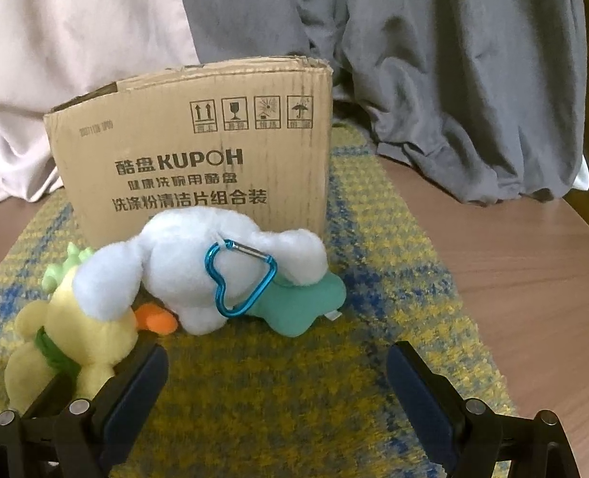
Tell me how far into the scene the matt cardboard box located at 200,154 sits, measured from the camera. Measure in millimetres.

201 mm.

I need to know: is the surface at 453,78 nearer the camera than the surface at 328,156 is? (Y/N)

N.

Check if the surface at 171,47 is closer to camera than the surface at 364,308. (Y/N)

N.

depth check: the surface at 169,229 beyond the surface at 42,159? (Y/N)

N.

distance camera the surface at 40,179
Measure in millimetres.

358 mm.

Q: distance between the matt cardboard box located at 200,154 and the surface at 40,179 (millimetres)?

396 mm.

